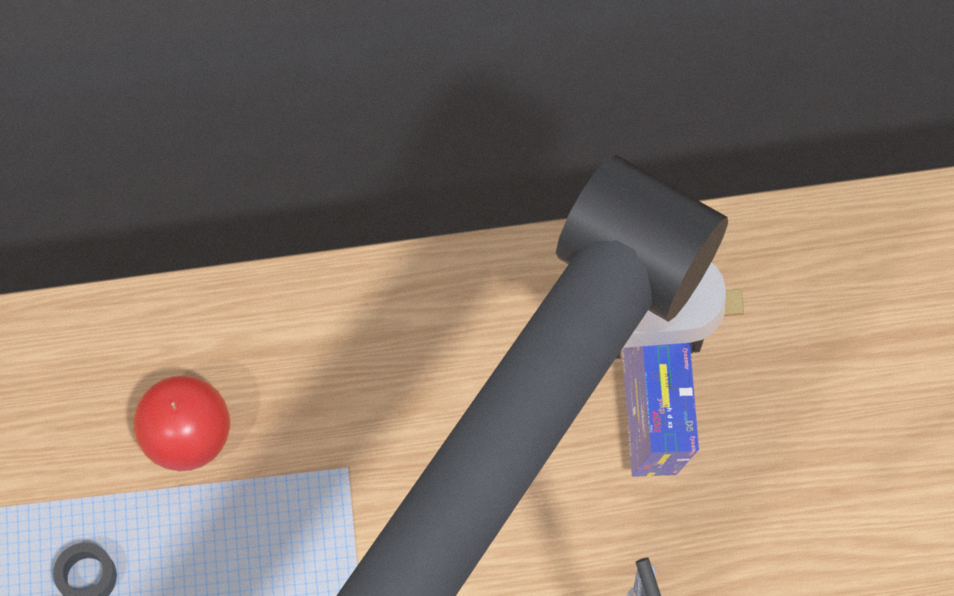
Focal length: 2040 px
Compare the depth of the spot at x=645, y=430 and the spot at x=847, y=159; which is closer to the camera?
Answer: The spot at x=645, y=430.
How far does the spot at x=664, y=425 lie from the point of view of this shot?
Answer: 1.55 m.
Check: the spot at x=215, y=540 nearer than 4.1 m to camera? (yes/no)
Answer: Yes.
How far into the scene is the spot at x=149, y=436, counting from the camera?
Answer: 1.63 m.
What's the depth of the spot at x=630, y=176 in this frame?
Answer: 1.29 m.
